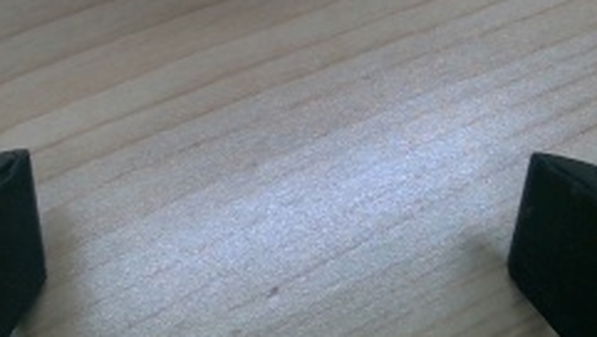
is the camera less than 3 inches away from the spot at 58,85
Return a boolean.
false
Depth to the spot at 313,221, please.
4.1 inches
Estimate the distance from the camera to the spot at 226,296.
3.8 inches
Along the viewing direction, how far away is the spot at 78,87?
4.4 inches
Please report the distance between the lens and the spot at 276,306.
3.8 inches
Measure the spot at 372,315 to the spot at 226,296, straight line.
1.1 inches
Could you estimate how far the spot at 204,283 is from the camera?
3.8 inches
